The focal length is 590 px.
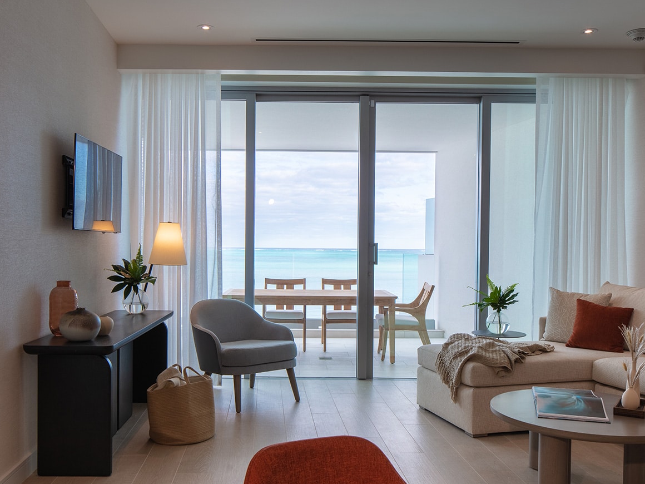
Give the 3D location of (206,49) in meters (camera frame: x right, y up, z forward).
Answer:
(-0.93, 1.55, 4.83)

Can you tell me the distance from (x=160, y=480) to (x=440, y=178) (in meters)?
3.62

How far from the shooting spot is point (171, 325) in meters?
4.99

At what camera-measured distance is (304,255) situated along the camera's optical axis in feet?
17.8

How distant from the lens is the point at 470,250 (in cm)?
543

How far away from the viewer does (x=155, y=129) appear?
16.4 feet

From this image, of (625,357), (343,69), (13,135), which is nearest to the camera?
(13,135)

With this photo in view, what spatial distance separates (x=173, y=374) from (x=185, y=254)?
57.2 inches

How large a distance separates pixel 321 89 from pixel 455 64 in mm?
1211

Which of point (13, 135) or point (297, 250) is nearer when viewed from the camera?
point (13, 135)

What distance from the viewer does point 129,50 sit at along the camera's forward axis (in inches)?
190

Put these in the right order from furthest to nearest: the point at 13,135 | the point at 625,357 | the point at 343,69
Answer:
the point at 343,69 → the point at 625,357 → the point at 13,135

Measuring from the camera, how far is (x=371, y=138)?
17.8 ft

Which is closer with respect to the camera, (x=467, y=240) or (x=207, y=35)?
(x=207, y=35)

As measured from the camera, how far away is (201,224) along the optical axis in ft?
16.4

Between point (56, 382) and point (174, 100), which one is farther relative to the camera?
point (174, 100)

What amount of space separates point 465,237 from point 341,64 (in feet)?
6.26

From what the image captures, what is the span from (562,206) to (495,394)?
6.81 ft

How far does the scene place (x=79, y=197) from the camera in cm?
351

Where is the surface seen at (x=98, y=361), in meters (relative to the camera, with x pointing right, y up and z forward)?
(-1.11, -0.59, 2.95)

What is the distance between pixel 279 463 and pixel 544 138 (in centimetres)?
460

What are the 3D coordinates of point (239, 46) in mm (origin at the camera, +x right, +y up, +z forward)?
(-666, 1575, 4829)

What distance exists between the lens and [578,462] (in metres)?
3.29
